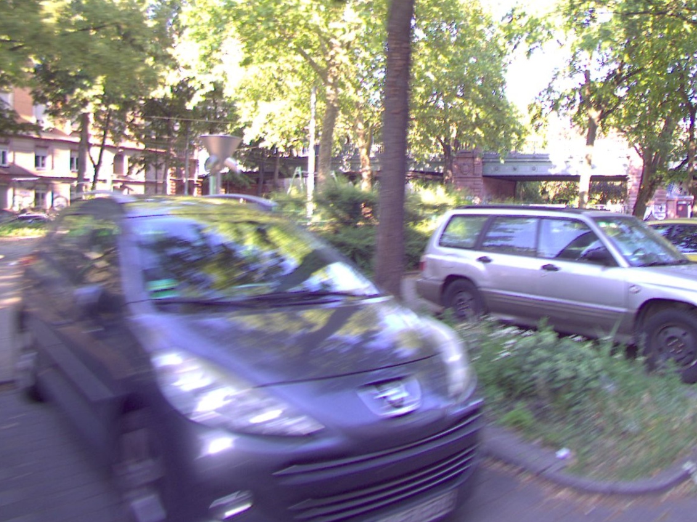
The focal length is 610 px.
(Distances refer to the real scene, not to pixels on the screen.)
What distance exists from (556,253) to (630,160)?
48.1m

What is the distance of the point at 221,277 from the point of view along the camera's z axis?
14.8 ft

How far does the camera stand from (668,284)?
5.60 m

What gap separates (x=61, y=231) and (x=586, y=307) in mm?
4859

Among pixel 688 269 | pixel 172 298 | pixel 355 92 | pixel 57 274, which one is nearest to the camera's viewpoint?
pixel 57 274

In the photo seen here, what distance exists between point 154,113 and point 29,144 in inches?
524

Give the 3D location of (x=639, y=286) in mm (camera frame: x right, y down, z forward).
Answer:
(2795, 233, 5838)

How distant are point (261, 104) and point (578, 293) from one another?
29.3 metres

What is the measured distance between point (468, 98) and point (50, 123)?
31.1 metres

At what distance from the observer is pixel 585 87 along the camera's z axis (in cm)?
2282

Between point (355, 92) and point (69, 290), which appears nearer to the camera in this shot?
point (69, 290)

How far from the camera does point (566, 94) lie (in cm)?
2274

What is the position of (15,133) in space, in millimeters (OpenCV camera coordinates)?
(-25008, -9235, 46095)

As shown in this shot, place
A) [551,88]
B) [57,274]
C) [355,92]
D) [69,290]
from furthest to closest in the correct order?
[355,92] → [551,88] → [57,274] → [69,290]

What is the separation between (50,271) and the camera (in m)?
4.24

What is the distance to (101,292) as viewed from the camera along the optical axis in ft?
10.1

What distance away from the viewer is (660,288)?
5.63 metres

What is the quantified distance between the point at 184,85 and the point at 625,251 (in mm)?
37355

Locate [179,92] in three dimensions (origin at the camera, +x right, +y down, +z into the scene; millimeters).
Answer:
(-11571, -11132, 41476)

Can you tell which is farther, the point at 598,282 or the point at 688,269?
the point at 598,282

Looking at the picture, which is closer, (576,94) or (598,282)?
(598,282)

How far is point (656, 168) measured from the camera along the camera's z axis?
107ft

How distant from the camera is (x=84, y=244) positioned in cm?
388
